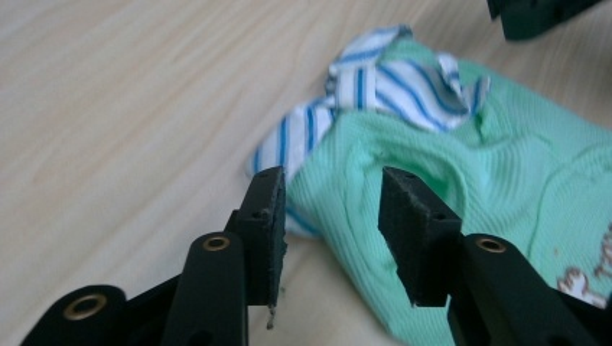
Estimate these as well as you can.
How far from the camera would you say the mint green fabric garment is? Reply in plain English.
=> It's roughly 17.5 centimeters from the lens.
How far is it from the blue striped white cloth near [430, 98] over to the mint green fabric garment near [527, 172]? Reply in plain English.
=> Somewhere around 7.2 centimeters.
